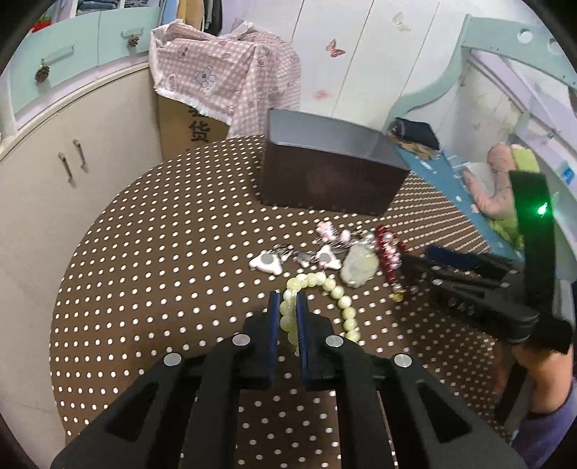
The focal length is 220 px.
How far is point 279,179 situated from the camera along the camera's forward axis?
19.1cm

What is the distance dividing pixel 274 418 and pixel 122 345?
111 millimetres

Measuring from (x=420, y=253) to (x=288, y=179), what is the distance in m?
0.165

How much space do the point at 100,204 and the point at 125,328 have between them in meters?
0.769

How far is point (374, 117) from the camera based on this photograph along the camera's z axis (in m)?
1.327

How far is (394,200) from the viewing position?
0.272m

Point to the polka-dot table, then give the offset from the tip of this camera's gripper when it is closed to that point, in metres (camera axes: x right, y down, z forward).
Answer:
[162, 253], offset (-0.102, -0.026, 0.029)

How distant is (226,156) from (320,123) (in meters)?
0.123

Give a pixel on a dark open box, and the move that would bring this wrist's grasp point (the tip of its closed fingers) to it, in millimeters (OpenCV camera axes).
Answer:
[332,170], offset (38, -98, 56)

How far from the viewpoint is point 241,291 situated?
0.156 m

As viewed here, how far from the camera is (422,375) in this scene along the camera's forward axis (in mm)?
56

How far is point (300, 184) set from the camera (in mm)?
197

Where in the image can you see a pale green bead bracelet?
(339, 299)

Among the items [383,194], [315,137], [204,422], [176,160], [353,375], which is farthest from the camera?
[176,160]

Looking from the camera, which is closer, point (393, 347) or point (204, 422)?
point (204, 422)

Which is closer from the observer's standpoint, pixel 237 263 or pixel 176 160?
pixel 237 263

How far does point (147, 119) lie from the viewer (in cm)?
70.7

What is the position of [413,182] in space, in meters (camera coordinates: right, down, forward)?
(0.207, -0.099, 0.323)

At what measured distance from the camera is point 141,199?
0.188 m

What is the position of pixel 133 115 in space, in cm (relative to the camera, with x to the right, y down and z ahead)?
(-61.2, -49.4, 61.2)

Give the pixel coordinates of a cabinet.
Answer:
(54,180)
